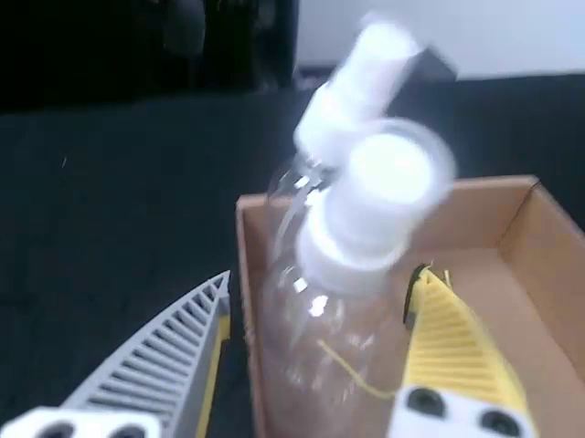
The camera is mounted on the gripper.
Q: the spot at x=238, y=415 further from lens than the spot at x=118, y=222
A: no
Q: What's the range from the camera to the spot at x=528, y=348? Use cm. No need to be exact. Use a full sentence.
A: In camera coordinates, the spot at x=528, y=348 has a depth of 21 cm.
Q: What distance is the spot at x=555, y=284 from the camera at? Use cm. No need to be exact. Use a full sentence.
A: From the lens, the spot at x=555, y=284 is about 21 cm away.
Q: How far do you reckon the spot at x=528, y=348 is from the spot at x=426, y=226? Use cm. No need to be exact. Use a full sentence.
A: In the real scene, the spot at x=528, y=348 and the spot at x=426, y=226 are separated by 8 cm, point to point.
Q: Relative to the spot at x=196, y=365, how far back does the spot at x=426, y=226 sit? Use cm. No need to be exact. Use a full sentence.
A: Behind the spot at x=196, y=365, at a greater camera distance, sits the spot at x=426, y=226, by 13 cm.
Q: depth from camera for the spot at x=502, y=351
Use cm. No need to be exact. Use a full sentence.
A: The z-distance from the camera to the spot at x=502, y=351 is 21 cm.
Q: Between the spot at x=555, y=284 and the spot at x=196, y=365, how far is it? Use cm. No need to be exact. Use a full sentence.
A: The 3D distance between the spot at x=196, y=365 and the spot at x=555, y=284 comes to 19 cm.
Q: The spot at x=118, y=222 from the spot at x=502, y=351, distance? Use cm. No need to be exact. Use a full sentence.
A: The distance of the spot at x=118, y=222 from the spot at x=502, y=351 is about 22 cm.
